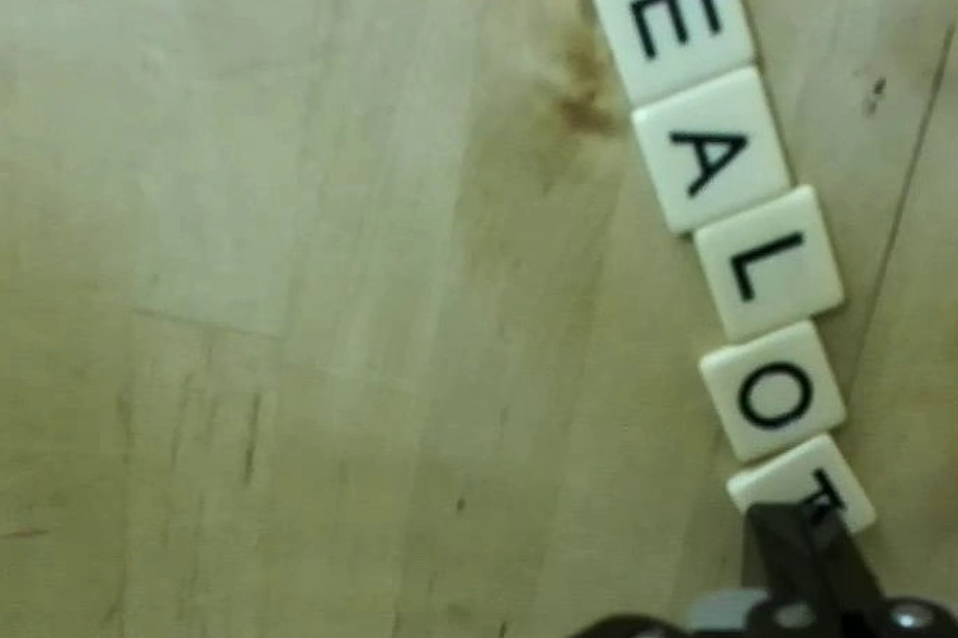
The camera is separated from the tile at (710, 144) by 14.9 centimetres.
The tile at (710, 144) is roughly 1.9 centimetres across.
